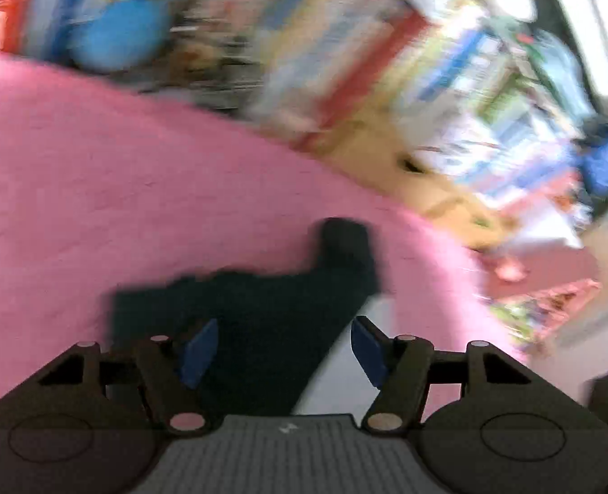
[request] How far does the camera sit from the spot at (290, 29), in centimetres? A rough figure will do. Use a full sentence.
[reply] The spot at (290, 29) lies at roughly 26 centimetres from the camera.
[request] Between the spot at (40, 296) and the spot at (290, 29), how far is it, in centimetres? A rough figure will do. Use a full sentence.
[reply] The 3D distance between the spot at (290, 29) and the spot at (40, 296) comes to 29 centimetres.
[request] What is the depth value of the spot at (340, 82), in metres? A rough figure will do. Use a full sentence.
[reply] Relative to the camera, the spot at (340, 82) sits at a depth of 0.30 metres.
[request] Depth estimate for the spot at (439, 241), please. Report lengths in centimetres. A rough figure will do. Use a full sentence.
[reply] Along the camera's viewing axis, the spot at (439, 241) is 50 centimetres out.
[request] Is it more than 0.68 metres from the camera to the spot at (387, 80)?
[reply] No
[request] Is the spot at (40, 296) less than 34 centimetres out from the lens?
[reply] Yes
